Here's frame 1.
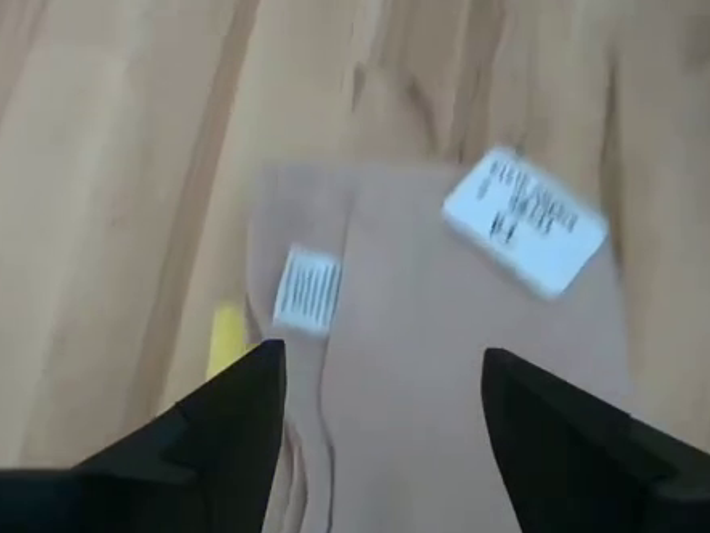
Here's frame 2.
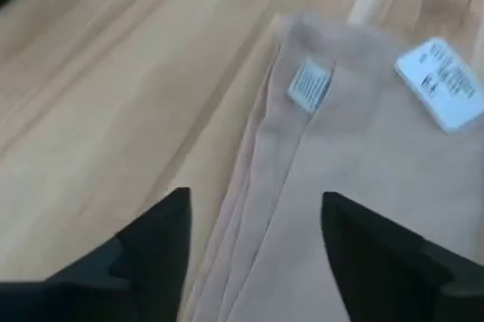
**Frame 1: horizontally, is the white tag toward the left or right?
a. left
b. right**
b

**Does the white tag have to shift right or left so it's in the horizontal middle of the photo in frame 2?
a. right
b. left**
b

